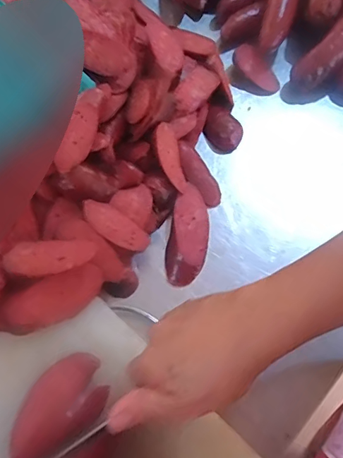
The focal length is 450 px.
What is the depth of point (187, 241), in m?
0.439
